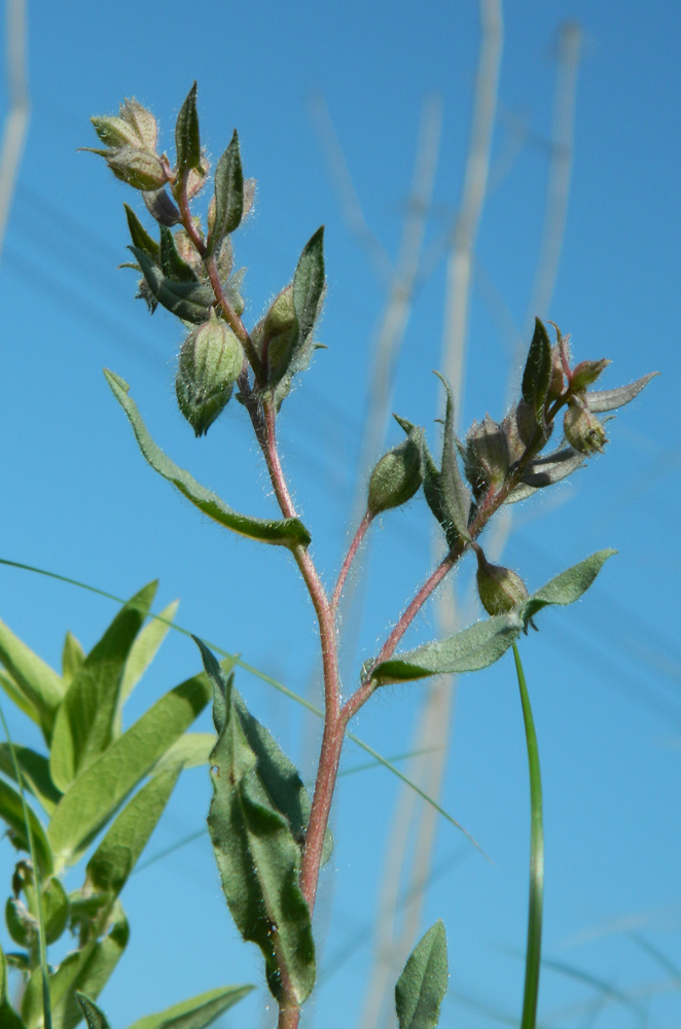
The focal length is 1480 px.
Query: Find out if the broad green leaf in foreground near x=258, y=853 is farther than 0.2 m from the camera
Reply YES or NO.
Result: NO
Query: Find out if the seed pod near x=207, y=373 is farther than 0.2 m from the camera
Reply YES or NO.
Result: NO
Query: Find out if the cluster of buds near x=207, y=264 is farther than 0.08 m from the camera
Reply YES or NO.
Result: YES
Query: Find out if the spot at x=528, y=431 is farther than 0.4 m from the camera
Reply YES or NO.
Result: NO
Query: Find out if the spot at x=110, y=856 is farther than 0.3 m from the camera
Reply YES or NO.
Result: NO
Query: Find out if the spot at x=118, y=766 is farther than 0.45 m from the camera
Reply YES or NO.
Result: NO
